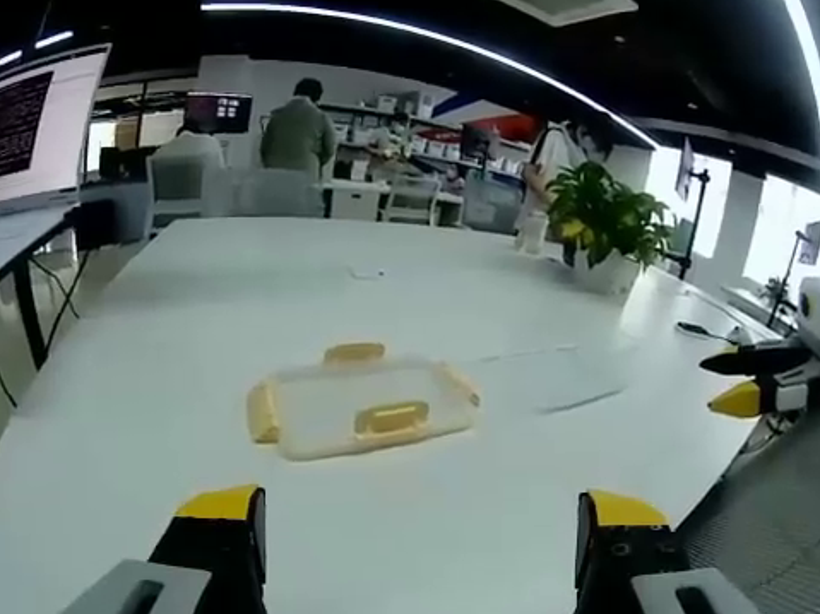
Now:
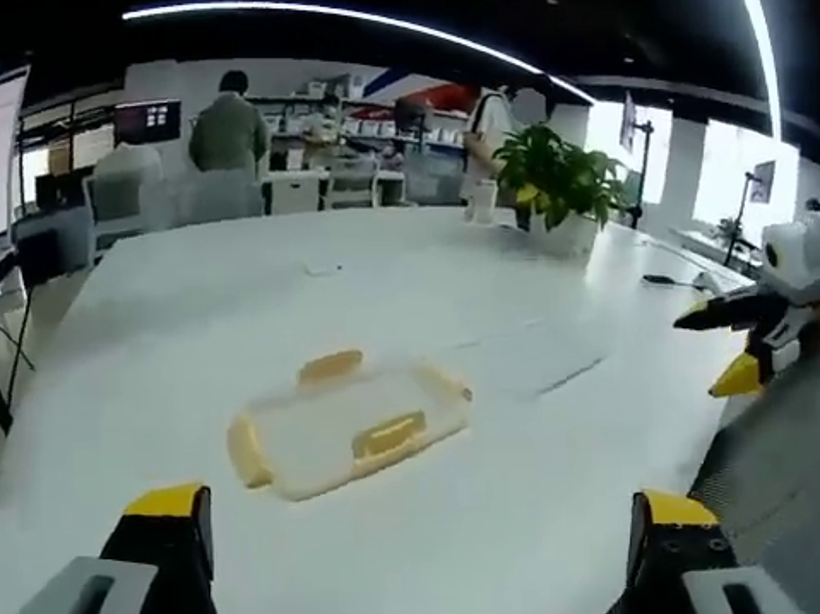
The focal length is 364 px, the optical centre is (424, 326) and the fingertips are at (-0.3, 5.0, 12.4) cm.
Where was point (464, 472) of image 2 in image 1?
[458, 465]
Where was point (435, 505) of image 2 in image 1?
[423, 488]
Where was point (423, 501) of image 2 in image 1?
[412, 483]
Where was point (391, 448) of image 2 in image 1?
[392, 431]
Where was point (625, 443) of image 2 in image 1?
[626, 469]
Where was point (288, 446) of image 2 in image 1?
[299, 413]
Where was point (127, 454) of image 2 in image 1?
[152, 399]
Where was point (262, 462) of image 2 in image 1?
[273, 423]
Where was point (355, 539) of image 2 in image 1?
[341, 502]
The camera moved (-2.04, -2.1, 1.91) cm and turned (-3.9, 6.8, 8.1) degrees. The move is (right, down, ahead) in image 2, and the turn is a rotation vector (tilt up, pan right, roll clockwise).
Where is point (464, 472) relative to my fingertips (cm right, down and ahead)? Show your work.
Same point in image 1: (458, 465)
Lens distortion: small
With the camera's turn undone = (458, 465) rotated by (3.9, -6.8, -8.1) degrees = (431, 434)
Shift in y = 434 - 472 = -38 px
Pixels from centre = 434 - 326 = 108 px
Depth = (focal length * move down - pixels from centre * move ahead) / shift = (364 * (-2.1) - 108 * 1.91) / (-38) = (-764.4 - 206.28) / (-38) = -970.68 / (-38) = 25.5 cm
Right of the camera ≈ 3.0 cm
Down from the camera ≈ 11.0 cm
Offset = (right, down, depth) - fingertips = (3.0, 11.0, 25.5) - (-0.3, 5.0, 12.4) = (3.3, 6.0, 13.1) cm
Between the fingers? no
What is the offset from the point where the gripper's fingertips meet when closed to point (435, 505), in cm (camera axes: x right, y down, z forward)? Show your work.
Same point in image 1: (423, 488)
Lens distortion: too large to triangulate
Depth by eye ≈ 22.0 cm
Right of the camera ≈ 0.7 cm
Down from the camera ≈ 11.9 cm
Offset = (right, down, depth) - fingertips = (0.7, 11.9, 22.0) - (-0.3, 5.0, 12.4) = (1.0, 6.9, 9.6) cm
Between the fingers? no
